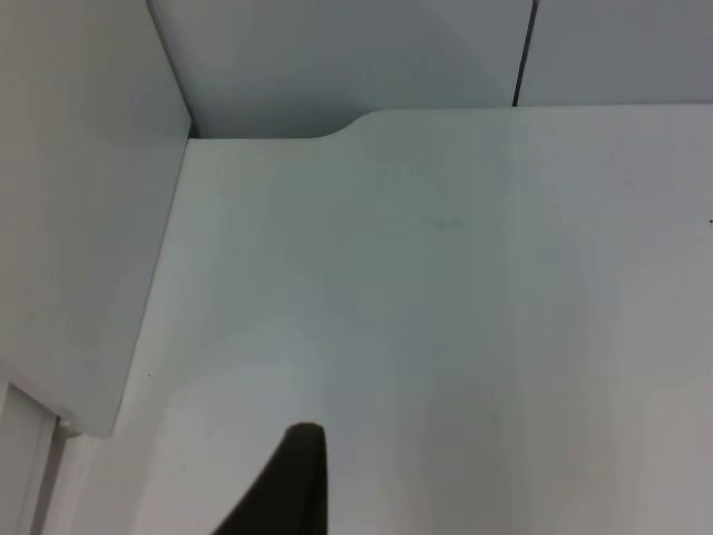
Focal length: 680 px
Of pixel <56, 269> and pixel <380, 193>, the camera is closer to pixel <56, 269>.
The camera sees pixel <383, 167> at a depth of 20 in.
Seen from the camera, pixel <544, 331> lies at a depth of 17 in.
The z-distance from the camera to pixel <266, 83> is 21 in.
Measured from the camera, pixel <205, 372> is 17 in away.
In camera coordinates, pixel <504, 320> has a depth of 18 in.
